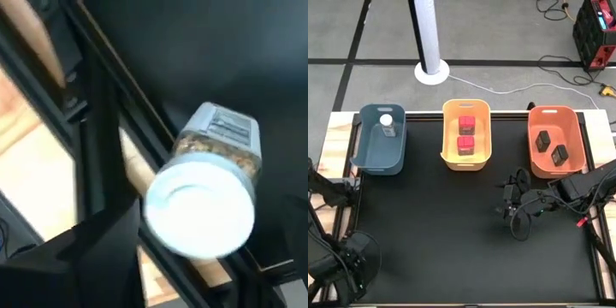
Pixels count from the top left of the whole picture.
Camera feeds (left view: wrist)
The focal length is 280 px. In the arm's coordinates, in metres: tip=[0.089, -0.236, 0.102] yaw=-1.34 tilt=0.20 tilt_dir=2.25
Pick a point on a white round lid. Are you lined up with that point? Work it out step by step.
White round lid: at (200, 213)
Spot straight below the gripper: (211, 205)
Gap right in the picture ≈ -0.004 m
Gap up in the picture ≈ -0.004 m
Picture right, in the arm's axes = (cos(yaw), sin(yaw)) = (cos(-1.34), sin(-1.34)) = (0.229, -0.973)
Picture up, in the arm's axes = (-sin(yaw), cos(yaw)) = (0.973, 0.229)
Move = gap right × picture right + gap up × picture up = -0.004 × (0.229, -0.973) + (-0.004) × (0.973, 0.229) = (-0.005, 0.003) m
Goal = tip + move = (0.089, -0.236) + (-0.005, 0.003) = (0.084, -0.233) m
Length of the move = √((-0.005)² + 0.003²) = 0.006 m
Lined up (within 0.02 m)? 0.006 < 0.02, so yes
